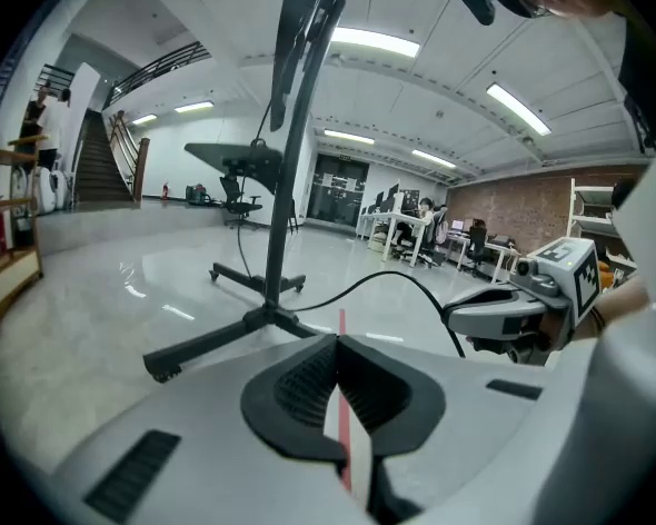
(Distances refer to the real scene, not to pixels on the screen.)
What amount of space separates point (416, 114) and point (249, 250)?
3785mm

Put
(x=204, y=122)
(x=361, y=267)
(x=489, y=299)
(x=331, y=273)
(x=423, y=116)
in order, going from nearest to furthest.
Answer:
(x=489, y=299) → (x=331, y=273) → (x=361, y=267) → (x=423, y=116) → (x=204, y=122)

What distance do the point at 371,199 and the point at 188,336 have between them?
5233mm

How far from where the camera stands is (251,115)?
2.731 meters

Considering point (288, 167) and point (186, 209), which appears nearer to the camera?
point (288, 167)

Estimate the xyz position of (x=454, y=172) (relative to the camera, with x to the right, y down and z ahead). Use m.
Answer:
(3.864, -2.743, 3.989)

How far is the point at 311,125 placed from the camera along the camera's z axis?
3442 millimetres

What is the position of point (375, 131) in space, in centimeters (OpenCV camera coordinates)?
(115.2, -325.8, 342.1)

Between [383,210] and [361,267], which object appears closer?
[361,267]

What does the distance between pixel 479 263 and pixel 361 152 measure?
434.8 centimetres

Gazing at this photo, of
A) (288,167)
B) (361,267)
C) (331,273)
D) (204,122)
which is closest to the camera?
(288,167)

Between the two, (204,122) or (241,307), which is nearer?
(241,307)

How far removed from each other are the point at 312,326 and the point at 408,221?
2.335m

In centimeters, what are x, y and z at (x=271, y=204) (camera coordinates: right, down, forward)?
(-115.6, -118.8, 324.2)

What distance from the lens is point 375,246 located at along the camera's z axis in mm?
3461

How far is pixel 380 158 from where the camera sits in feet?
14.569

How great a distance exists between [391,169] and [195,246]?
17.490 feet

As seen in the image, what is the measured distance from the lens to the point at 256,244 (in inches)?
79.93

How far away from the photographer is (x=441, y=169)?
13.327ft

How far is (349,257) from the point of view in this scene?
2343 millimetres

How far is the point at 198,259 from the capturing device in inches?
45.94

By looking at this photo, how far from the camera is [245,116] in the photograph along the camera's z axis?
2740mm

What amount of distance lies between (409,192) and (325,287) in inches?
80.19
